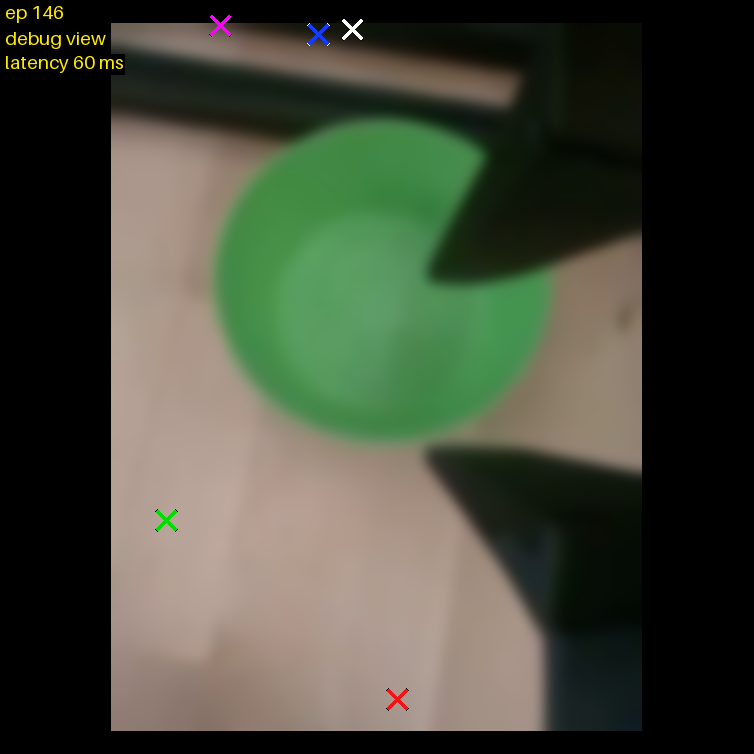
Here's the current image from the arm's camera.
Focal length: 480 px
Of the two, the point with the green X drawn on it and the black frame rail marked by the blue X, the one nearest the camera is the point with the green X drawn on it.
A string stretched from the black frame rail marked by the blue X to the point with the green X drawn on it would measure 0.240 metres.
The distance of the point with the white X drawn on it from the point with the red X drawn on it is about 0.304 metres.
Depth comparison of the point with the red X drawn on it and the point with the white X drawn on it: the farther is the point with the white X drawn on it.
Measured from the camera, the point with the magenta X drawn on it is 0.240 metres away.
